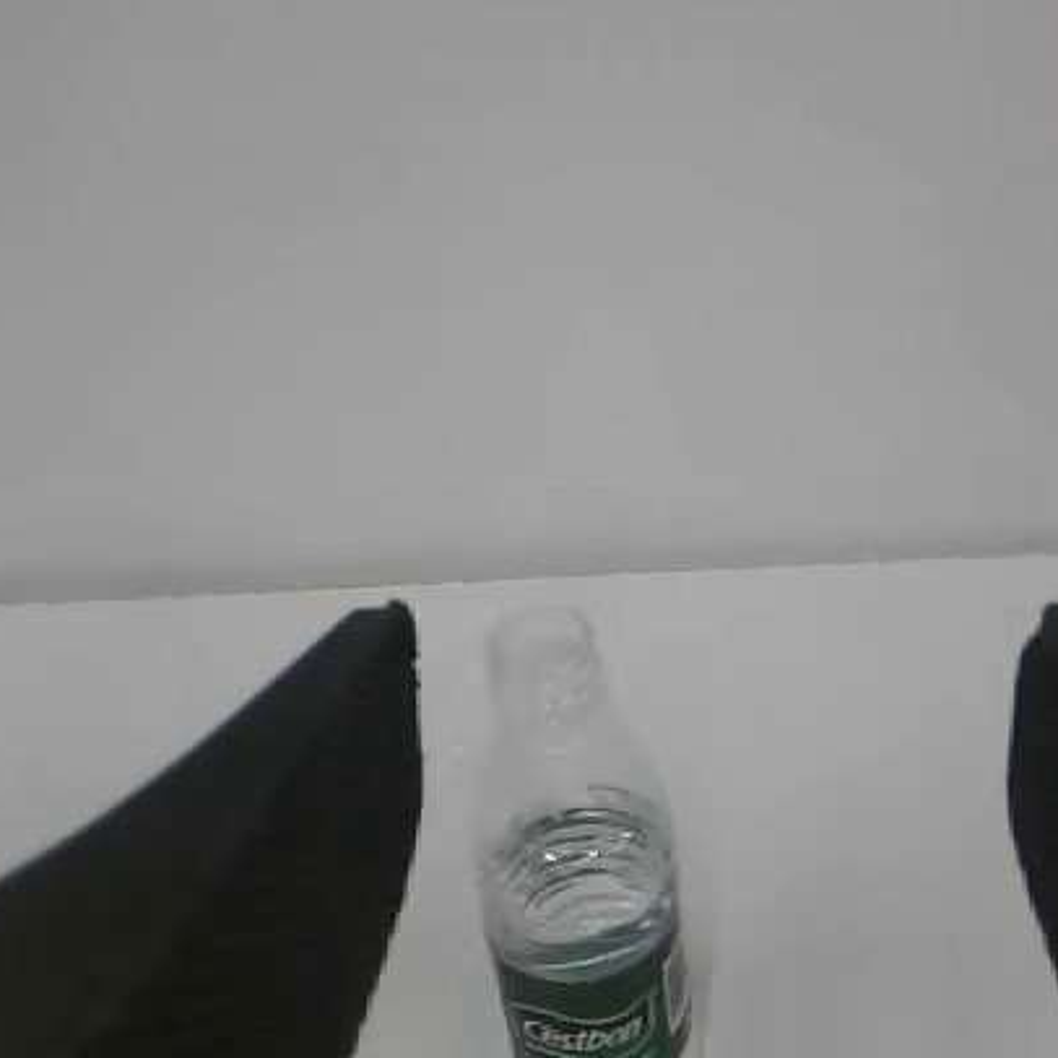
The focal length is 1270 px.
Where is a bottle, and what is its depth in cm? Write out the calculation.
Location: (578, 877)
Opposite edges: (477, 848), (671, 824)
Size in pixels = sqrt((671 - 477)**2 + (848 - 824)**2) = 195 px
True size ~ 5.4 cm
Depth = focal length * true size / size in pixels = 1270 * 5.4 / 195 = 35.2 cm
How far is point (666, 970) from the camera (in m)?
0.362
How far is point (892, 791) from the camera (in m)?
0.505
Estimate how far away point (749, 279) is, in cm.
60.0
